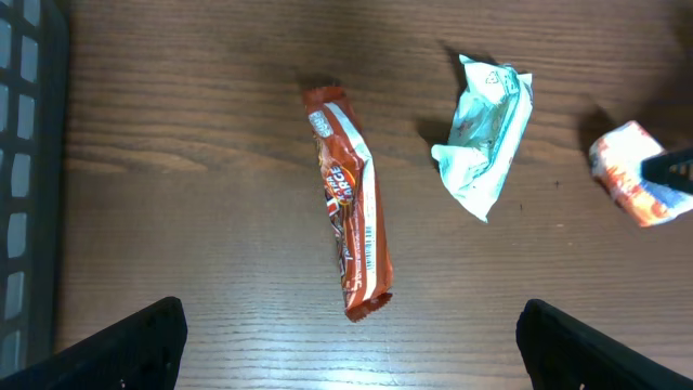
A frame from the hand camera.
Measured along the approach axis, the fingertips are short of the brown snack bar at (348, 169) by 16.7cm.
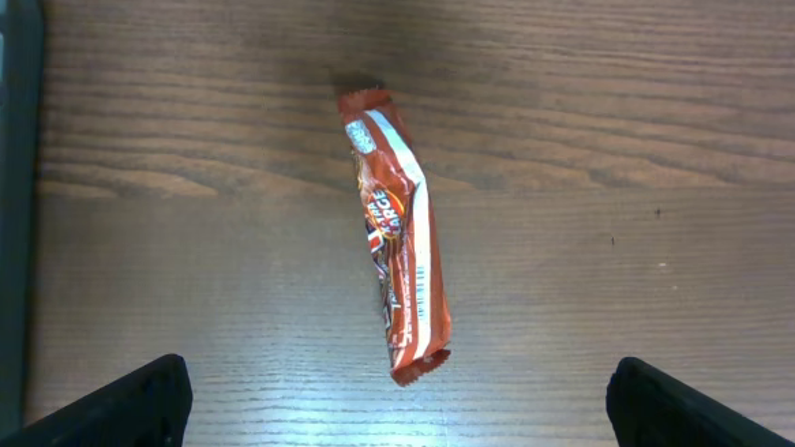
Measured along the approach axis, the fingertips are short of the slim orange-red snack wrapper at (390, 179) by 17.1cm.
